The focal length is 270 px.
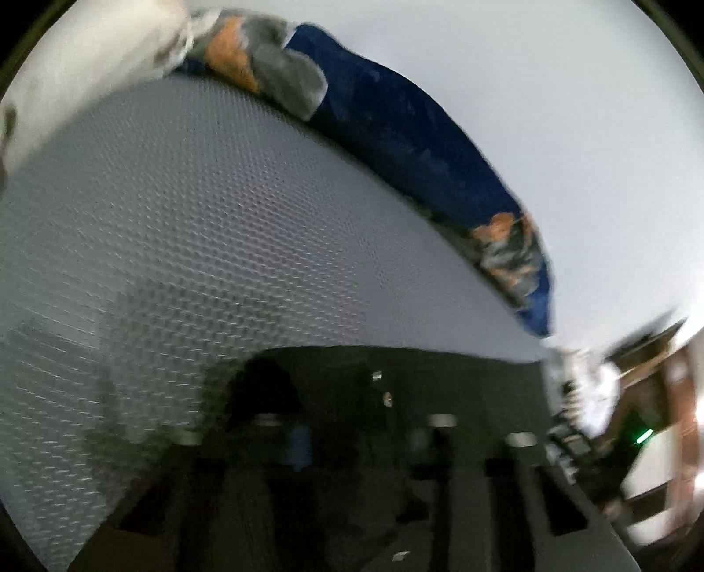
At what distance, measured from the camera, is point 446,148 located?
0.849 feet

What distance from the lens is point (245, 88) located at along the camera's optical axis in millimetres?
180

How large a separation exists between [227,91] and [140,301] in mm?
215

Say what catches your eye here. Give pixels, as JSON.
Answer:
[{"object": "green light", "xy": [643, 436]}]

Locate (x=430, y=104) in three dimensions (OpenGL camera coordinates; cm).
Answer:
(8.4, 21.2, -23.4)

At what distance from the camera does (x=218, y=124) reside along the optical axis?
0.544ft

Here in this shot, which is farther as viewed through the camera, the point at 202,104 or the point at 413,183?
the point at 413,183

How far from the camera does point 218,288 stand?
13.1 cm

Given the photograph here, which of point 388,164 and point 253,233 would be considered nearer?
point 253,233

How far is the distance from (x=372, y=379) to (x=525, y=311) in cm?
48.6

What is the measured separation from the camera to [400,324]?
9.12 inches

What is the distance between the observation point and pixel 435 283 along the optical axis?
314 mm

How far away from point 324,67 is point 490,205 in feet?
0.880

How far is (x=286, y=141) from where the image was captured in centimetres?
21.6

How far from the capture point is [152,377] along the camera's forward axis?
0.299ft

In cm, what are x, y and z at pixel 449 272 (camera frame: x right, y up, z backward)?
(13.3, 3.5, -36.0)

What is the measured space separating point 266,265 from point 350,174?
0.553 ft

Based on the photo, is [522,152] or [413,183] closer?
[413,183]
